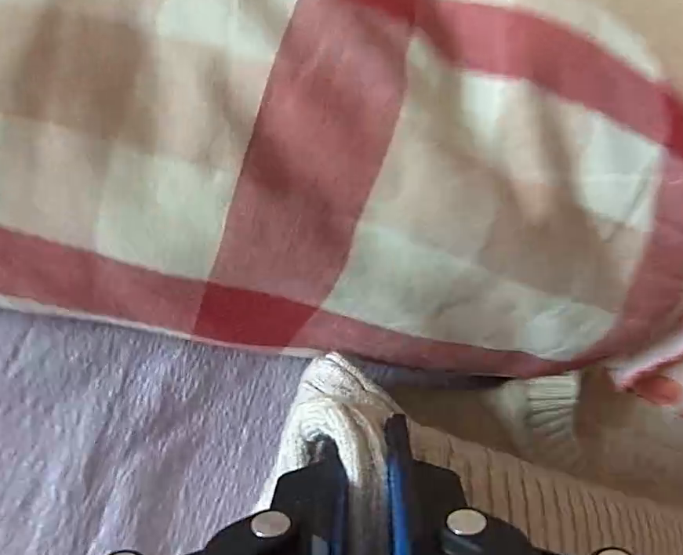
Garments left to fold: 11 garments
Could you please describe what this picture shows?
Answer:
A black gripper is pinching a cream ribbed knit fabric, with a lilac cover and a large checked pillow or cushion behind it.
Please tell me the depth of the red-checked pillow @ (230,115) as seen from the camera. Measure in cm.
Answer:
Close to 11.4 centimetres.
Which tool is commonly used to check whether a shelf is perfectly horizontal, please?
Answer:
A spirit level
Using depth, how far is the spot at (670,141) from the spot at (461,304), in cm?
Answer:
Best guess: 9.9 centimetres.
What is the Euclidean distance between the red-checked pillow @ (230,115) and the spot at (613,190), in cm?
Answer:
About 11.8 centimetres apart.
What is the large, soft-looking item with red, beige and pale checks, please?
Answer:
A pillow or cushion
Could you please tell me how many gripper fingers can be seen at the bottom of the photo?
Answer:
There are two gripper fingers.
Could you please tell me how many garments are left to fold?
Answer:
11 garments
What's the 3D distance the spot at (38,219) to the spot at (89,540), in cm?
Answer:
They're about 9.7 centimetres apart.
